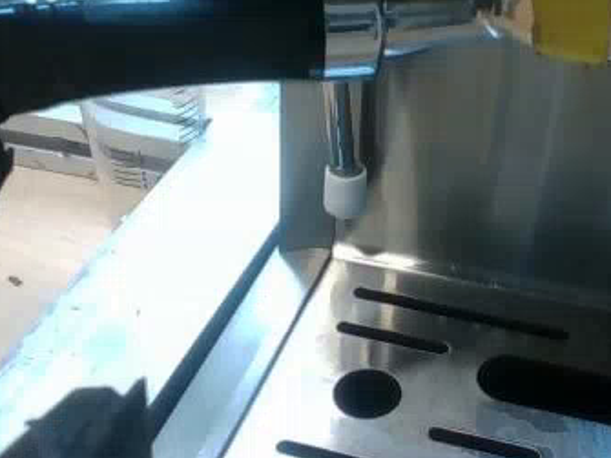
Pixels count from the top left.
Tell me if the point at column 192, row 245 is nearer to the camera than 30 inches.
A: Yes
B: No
A
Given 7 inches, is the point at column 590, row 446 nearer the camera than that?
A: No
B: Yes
A
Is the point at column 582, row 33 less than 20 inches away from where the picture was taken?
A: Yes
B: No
A
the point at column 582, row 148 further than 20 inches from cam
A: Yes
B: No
B
